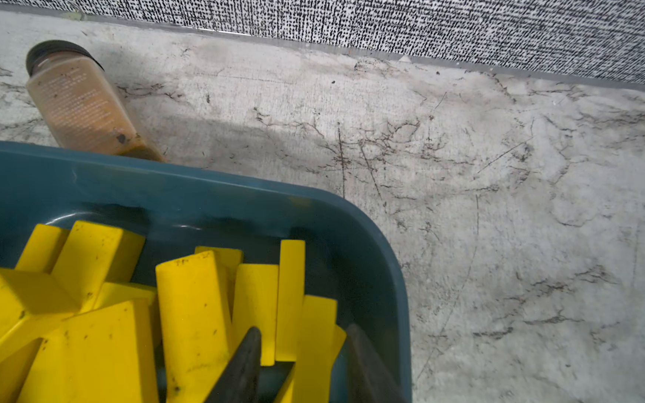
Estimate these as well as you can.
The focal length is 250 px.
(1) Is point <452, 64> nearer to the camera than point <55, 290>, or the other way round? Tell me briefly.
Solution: point <55, 290>
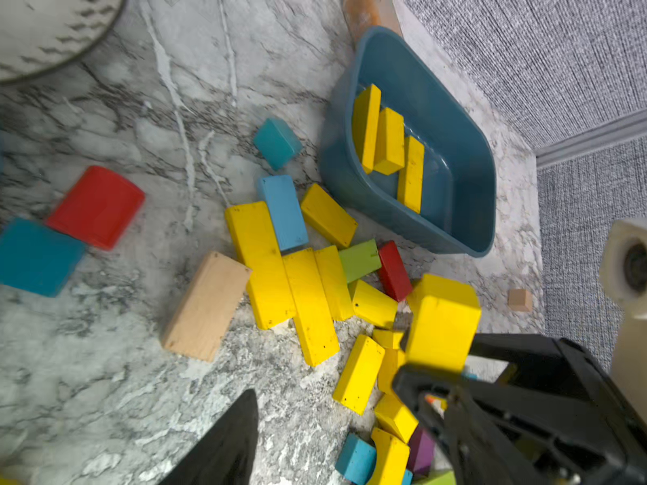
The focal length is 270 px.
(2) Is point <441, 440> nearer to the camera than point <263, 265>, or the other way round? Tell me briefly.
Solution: point <441, 440>
